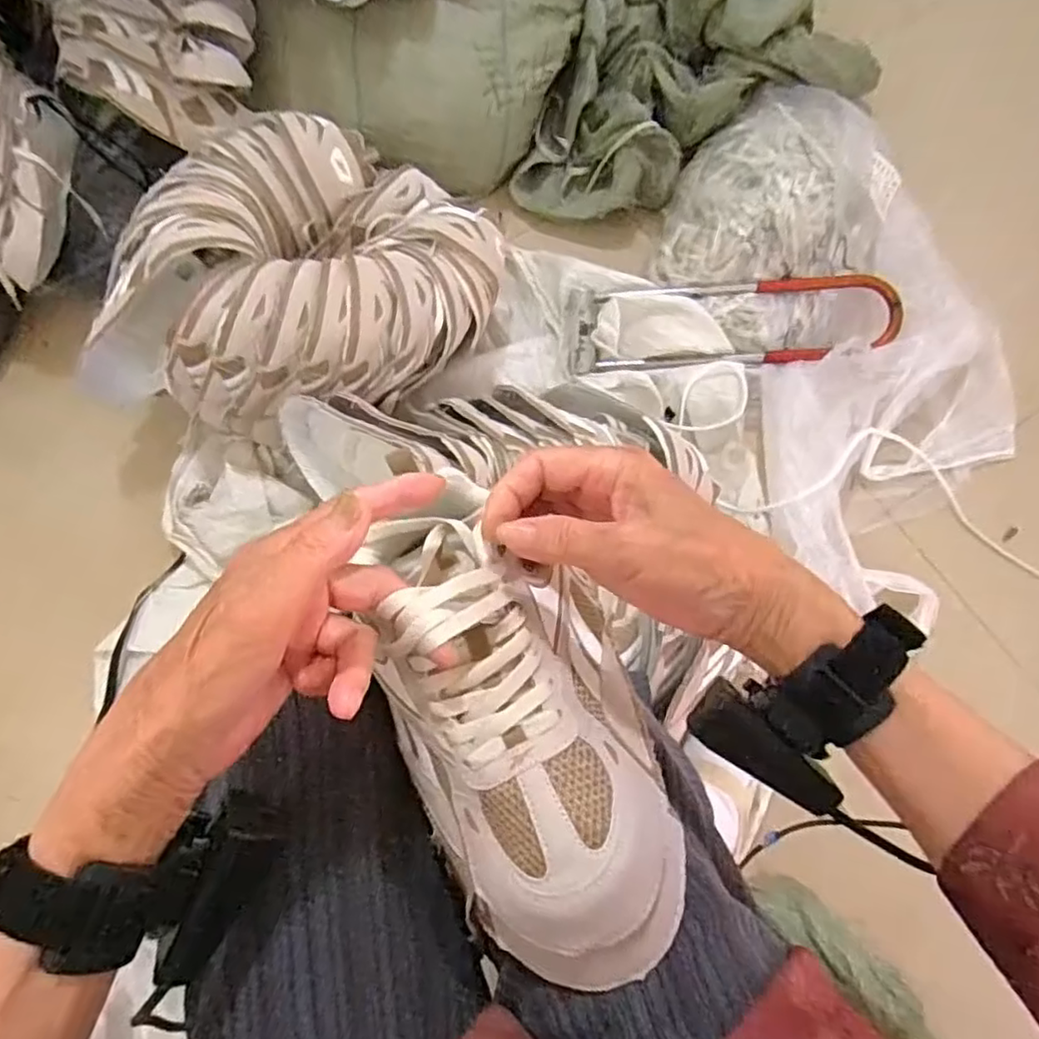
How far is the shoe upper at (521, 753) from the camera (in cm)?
33.0
